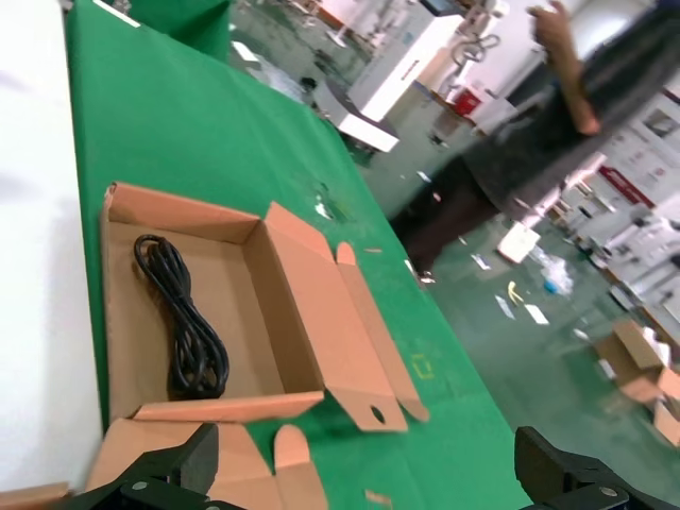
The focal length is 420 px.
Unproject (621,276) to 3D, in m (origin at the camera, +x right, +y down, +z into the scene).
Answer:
(3.573, 0.243, 5.285)

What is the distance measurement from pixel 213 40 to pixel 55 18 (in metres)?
0.815

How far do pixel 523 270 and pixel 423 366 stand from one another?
400.3 centimetres

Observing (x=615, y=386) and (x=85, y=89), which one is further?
(x=615, y=386)

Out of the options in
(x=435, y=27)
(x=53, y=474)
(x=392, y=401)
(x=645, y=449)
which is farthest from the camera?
(x=645, y=449)

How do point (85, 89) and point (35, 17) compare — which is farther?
point (35, 17)

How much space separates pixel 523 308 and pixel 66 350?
366.6cm

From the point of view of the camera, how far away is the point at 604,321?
467.4cm

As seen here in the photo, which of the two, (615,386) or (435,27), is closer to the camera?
(435,27)

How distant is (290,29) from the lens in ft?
15.560

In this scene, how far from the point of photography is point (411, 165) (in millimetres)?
4339

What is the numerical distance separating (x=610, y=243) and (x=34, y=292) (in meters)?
6.231

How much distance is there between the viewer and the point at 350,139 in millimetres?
3370

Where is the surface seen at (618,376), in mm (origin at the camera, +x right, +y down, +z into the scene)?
(2432, 1045, 3620)

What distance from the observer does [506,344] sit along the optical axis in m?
2.854

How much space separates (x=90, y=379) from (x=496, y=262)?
394.0 centimetres

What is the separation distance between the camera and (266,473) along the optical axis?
370mm

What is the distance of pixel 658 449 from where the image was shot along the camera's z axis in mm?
3261

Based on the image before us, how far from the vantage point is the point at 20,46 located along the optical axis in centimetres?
53.8

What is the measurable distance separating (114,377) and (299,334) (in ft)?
0.610

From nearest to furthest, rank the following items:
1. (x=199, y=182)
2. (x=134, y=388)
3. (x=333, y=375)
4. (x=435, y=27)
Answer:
(x=134, y=388)
(x=333, y=375)
(x=199, y=182)
(x=435, y=27)

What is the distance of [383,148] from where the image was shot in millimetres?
3432

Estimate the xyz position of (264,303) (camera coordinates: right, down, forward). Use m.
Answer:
(-0.094, 0.055, 0.502)
